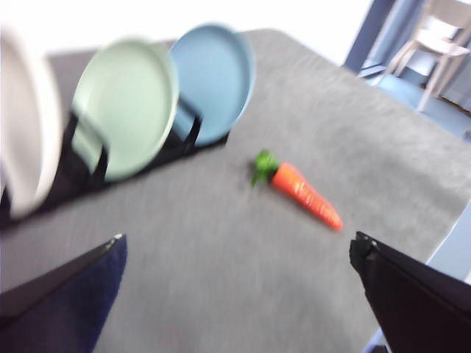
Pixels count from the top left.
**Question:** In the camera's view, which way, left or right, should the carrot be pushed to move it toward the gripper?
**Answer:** Left

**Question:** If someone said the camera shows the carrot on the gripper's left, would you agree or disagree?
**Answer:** Disagree

